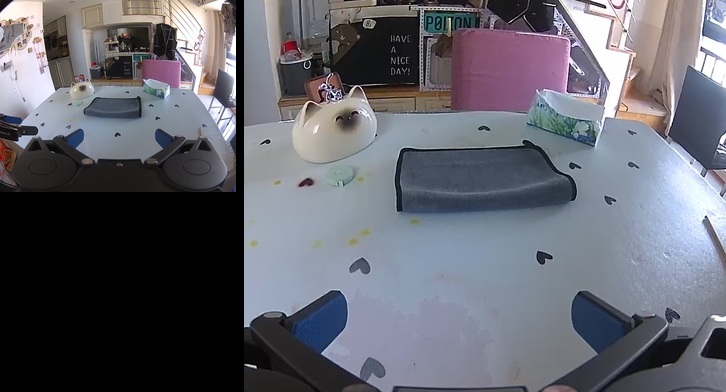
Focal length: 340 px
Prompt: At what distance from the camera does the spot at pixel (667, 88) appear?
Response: ~106.8 inches

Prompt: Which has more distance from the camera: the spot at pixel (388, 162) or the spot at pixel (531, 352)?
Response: the spot at pixel (388, 162)

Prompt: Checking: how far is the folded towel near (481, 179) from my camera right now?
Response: ~22.9 inches

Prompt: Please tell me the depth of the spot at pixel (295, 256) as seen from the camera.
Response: ~16.3 inches

